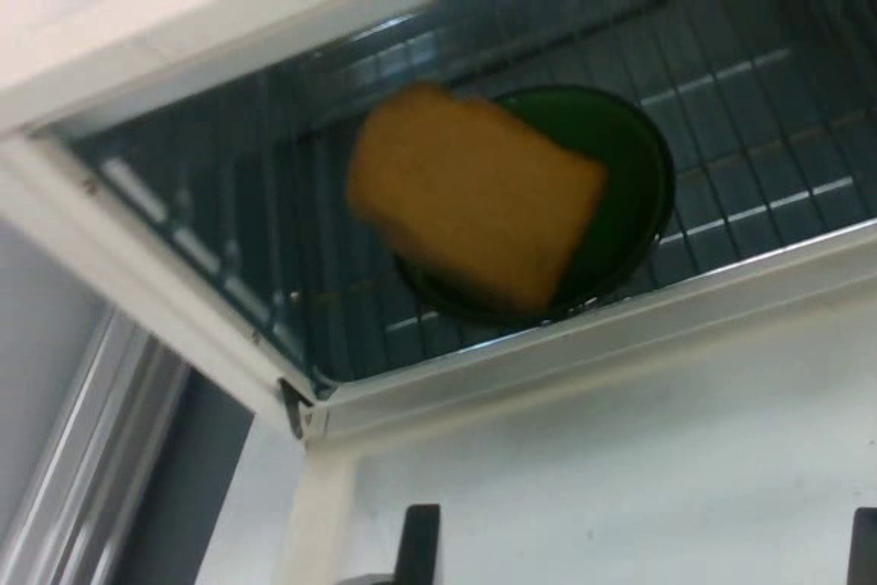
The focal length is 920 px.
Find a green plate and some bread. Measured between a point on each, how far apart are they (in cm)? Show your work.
Green plate: at (586, 121), depth ≈ 51.9 cm
Bread: at (468, 191), depth ≈ 50.5 cm
Gap in the image plane ≈ 7.8 cm
Depth gap = 51.9 - 50.5 = 1.4 cm
Total distance = √(gap in the image plane² + depth gap²) = √(7.8² + 1.4²) = 7.9 cm
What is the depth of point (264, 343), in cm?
51.3
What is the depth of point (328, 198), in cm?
65.0
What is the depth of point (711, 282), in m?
0.51
